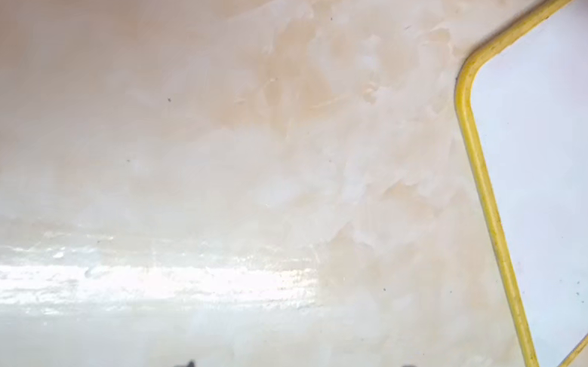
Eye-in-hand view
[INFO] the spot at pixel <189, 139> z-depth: 7.3 inches
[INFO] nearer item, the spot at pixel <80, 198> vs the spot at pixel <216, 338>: the spot at pixel <80, 198>
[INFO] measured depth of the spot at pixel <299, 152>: 8.2 inches
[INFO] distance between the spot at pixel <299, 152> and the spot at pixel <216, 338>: 3.0 inches
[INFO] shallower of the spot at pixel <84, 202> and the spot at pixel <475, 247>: the spot at pixel <84, 202>
